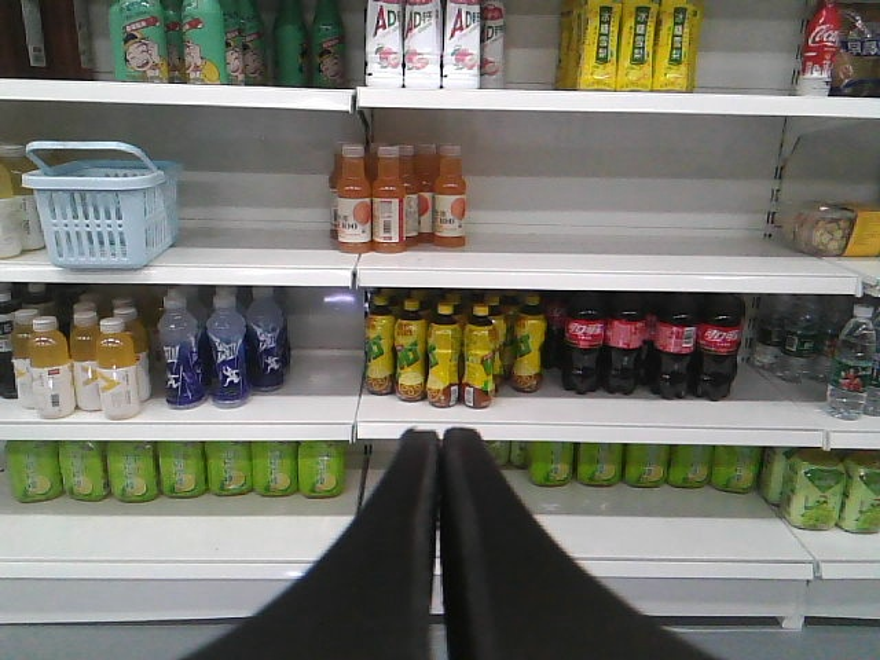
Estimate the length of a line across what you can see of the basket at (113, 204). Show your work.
Physical span ≈ 23.3 cm
Edges: (35, 203), (176, 206)
Span in the image = √((176 − 35)² + (206 − 203)²) = 141 px
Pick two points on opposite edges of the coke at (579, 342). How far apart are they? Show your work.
Physical span ≈ 7.7 cm
Edges: (564, 341), (603, 344)
Span in the image = √((603 − 564)² + (344 − 341)²) = 39 px
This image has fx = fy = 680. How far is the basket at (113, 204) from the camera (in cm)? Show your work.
Distance from the camera = focal length × physical span / span in the image = 680 × 23.3 / 141 = 112.4 cm
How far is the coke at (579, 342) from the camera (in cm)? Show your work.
Distance from the camera = focal length × physical span / span in the image = 680 × 7.7 / 39 = 134.3 cm
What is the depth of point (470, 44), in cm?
114.6
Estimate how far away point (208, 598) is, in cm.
131.5
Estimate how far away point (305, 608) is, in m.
0.066
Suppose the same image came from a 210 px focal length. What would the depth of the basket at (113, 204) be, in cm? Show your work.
Distance from the camera = focal length × physical span / span in the image = 210 × 23.3 / 141 = 34.7 cm
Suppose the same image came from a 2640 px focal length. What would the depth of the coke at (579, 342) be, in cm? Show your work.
Distance from the camera = focal length × physical span / span in the image = 2640 × 7.7 / 39 = 521.2 cm
